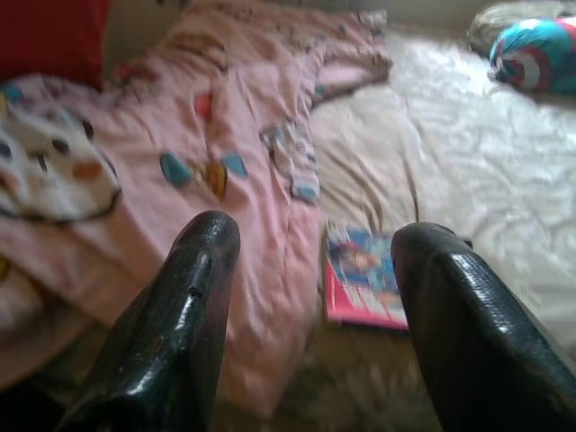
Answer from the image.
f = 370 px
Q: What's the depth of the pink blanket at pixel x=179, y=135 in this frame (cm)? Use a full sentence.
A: The pink blanket at pixel x=179, y=135 has a depth from the camera of 55.0 cm.
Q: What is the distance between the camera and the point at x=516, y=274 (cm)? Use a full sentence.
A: Along the camera's viewing axis, the point at x=516, y=274 is 51.8 cm out.
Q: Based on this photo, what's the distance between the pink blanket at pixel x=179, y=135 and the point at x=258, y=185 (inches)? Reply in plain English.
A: Straight-line distance, the pink blanket at pixel x=179, y=135 to the point at x=258, y=185: 5.8 in.
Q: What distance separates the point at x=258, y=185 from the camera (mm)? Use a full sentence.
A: From where the picture was taken, the point at x=258, y=185 is about 529 mm away.
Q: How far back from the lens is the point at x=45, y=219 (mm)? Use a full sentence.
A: In this image, the depth of the point at x=45, y=219 is roughly 358 mm.
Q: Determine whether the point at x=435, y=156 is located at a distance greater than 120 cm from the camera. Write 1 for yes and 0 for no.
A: 0
